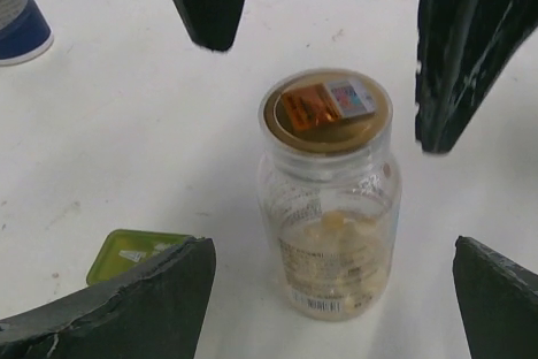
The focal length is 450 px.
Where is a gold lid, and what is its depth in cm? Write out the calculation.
Position in the image: (341, 137)
Endpoints: (262, 111), (391, 111)
Size in the image = 391 - 262 = 129 px
True size ~ 3.7 cm
Depth = focal length * true size / size in the image = 450 * 3.7 / 129 = 12.9 cm
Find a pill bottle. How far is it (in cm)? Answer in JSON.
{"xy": [328, 170], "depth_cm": 12.6}
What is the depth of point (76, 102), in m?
0.288
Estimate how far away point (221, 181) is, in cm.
24.2
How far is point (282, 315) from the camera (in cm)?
19.2
